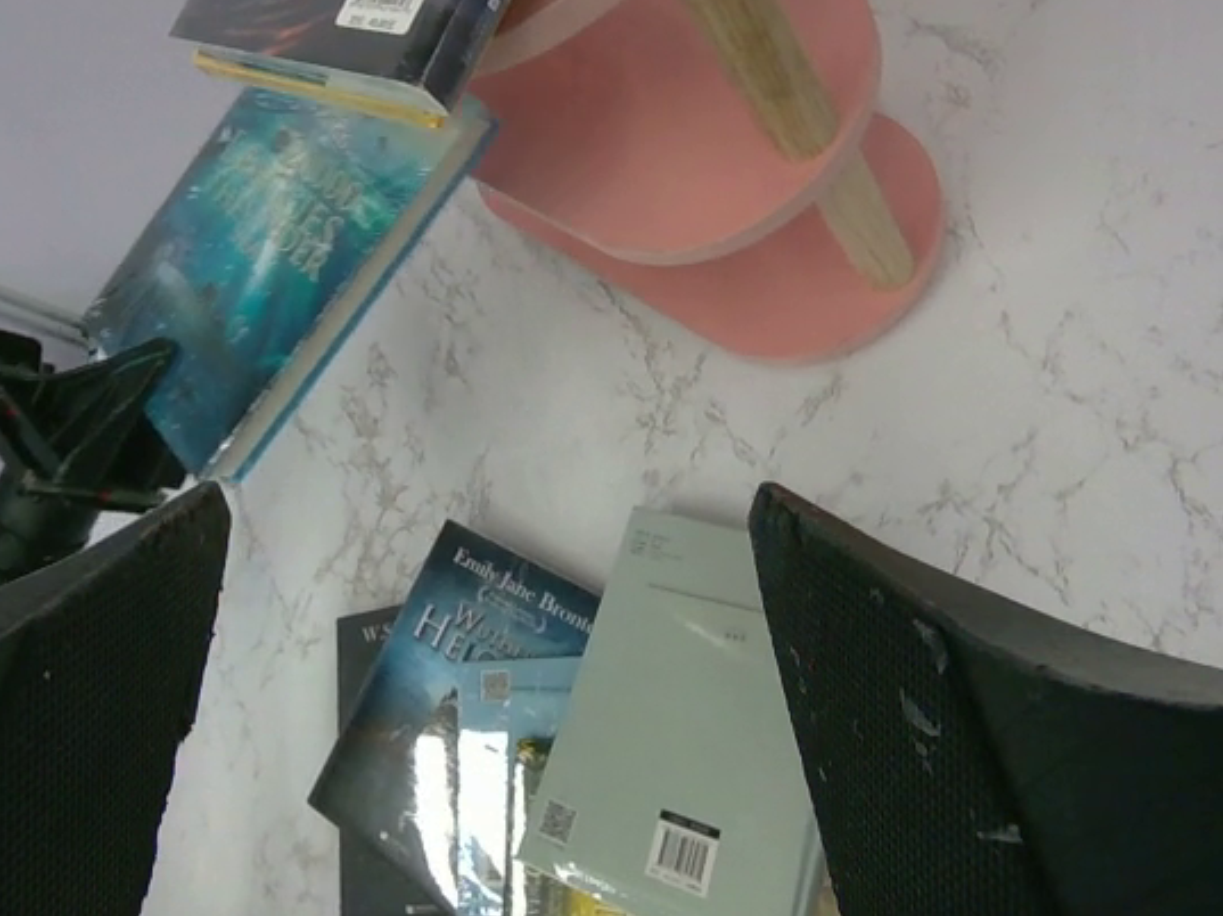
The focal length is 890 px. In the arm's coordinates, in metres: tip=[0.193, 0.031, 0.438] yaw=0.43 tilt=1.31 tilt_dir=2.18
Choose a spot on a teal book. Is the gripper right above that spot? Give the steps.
Teal book: pixel (304, 201)
Spot straight below the gripper: (948, 660)
Gap right in the image ≈ -0.195 m
Gap up in the image ≈ 0.202 m
Image right, in the arm's axes = (cos(yaw), sin(yaw)) = (cos(0.43), sin(0.43)) = (0.909, 0.417)
Image up, in the arm's axes = (-sin(yaw), cos(yaw)) = (-0.417, 0.909)
Move = gap right * image right + gap up * image up = -0.195 * (0.909, 0.417) + 0.202 * (-0.417, 0.909) = (-0.261, 0.102) m
Goal = tip + move = (0.193, 0.031) + (-0.261, 0.102) = (-0.068, 0.133) m
Distance to move = sqrt((-0.261)^2 + 0.102^2) = 0.280 m
Lined up (within 0.02 m)? 0.280 >= 0.02, so no
